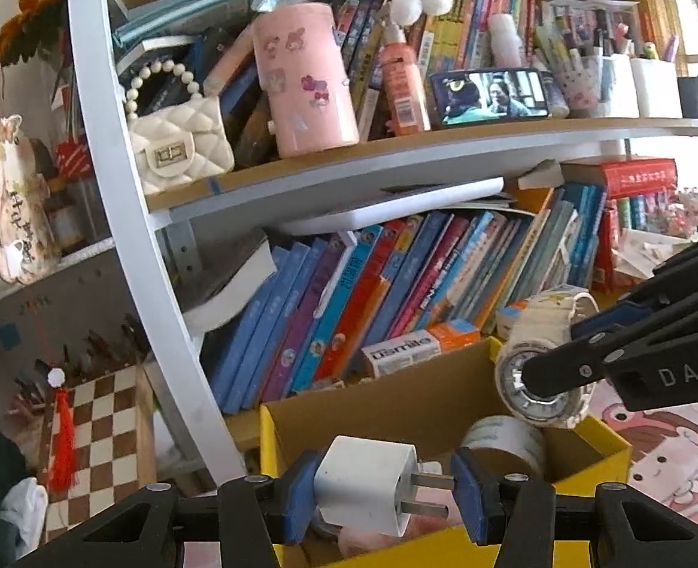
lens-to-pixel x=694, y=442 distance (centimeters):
33.4
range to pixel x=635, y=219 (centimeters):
69.5
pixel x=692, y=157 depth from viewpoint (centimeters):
65.7
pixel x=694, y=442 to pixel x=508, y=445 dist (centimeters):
23.1
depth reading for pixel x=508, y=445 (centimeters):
31.4
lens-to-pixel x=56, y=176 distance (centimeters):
46.7
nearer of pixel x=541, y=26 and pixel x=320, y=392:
pixel x=320, y=392
